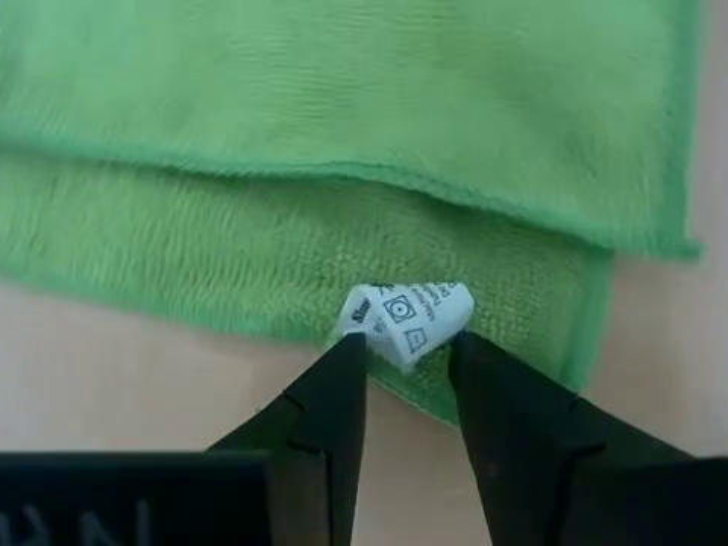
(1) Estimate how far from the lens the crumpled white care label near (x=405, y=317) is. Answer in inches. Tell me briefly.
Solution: The range from the camera to the crumpled white care label near (x=405, y=317) is 4.1 in.
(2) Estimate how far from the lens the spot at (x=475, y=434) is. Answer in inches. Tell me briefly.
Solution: The range from the camera to the spot at (x=475, y=434) is 3.4 in.
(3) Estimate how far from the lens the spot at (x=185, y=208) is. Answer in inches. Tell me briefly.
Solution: The range from the camera to the spot at (x=185, y=208) is 4.4 in.
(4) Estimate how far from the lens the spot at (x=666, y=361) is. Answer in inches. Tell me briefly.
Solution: The range from the camera to the spot at (x=666, y=361) is 4.0 in.
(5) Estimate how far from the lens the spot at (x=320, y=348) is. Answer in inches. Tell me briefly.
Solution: The range from the camera to the spot at (x=320, y=348) is 4.3 in.
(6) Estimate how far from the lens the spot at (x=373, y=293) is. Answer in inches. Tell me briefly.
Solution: The range from the camera to the spot at (x=373, y=293) is 4.1 in.
